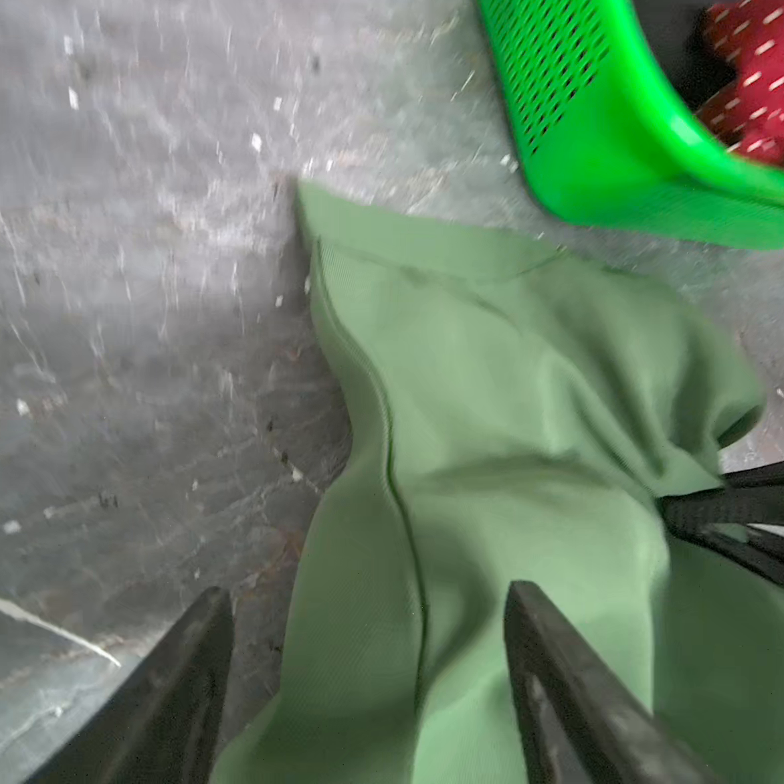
**For a student exercise: find the displacement, in the gripper frame, from the fingertips to the bright green perforated plastic basket located at (598, 134). [centimetres]**
right: 11.7, up: 8.2 and forward: 19.3

**Could you tell me how far to the left or right the olive green cloth skirt located at (528, 398) is from the fingers? [centimetres]**
right: 7.0

**What is the projected distance from the fingertips to the olive green cloth skirt located at (528, 398) along the approach direction? [centimetres] Just the number.**
10.9

